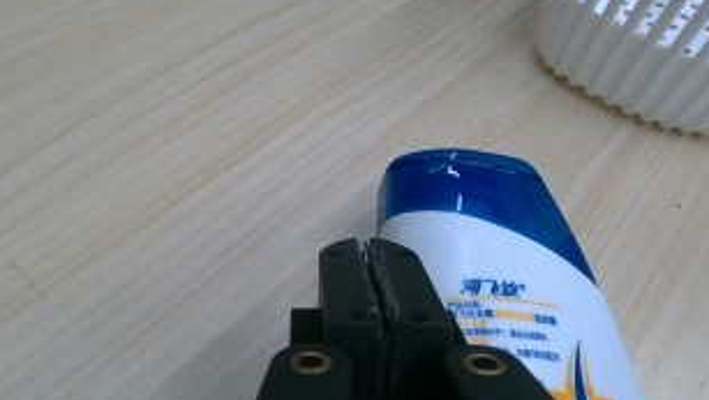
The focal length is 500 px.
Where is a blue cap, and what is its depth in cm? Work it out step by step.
Location: (486, 186)
Opposite edges: (384, 176), (567, 224)
Size in the image = √((567 - 384)² + (224 - 176)²) = 189 px
True size ≈ 4.3 cm
Depth = focal length × true size / size in the image = 500 × 4.3 / 189 = 11.4 cm
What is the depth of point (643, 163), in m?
0.179
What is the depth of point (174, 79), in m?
0.189
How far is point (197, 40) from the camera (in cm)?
20.2
